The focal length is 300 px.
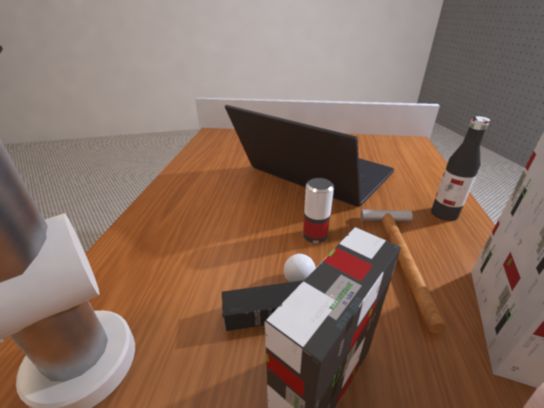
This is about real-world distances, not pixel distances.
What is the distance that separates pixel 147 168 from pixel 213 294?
7.866 feet

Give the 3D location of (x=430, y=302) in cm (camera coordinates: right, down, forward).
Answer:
(25.4, 15.8, 48.1)

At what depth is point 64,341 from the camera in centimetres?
34.7

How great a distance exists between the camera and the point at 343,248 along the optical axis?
32.5cm

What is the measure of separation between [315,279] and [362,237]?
0.086m

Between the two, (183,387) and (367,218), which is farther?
(367,218)

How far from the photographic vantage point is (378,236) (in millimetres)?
656

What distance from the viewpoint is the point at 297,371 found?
25.5cm

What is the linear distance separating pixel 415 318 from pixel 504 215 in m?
0.217

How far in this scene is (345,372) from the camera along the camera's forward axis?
0.338 metres

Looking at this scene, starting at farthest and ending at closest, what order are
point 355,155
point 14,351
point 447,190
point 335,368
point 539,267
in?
point 447,190 > point 355,155 > point 14,351 > point 539,267 > point 335,368

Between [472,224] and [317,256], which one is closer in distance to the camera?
[317,256]

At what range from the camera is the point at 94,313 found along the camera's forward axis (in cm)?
39.5

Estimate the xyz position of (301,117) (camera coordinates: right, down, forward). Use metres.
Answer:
(0.113, -0.332, 1.152)

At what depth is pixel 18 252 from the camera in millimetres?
278

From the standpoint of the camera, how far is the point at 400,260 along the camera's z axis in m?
0.575

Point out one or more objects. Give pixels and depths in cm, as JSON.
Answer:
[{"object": "laptop", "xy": [307, 154], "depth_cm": 70.3}, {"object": "bottle", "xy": [460, 173], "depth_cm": 63.4}, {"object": "can", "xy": [317, 210], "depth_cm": 58.5}, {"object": "box", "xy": [328, 324], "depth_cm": 24.9}]

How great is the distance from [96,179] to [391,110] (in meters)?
2.371
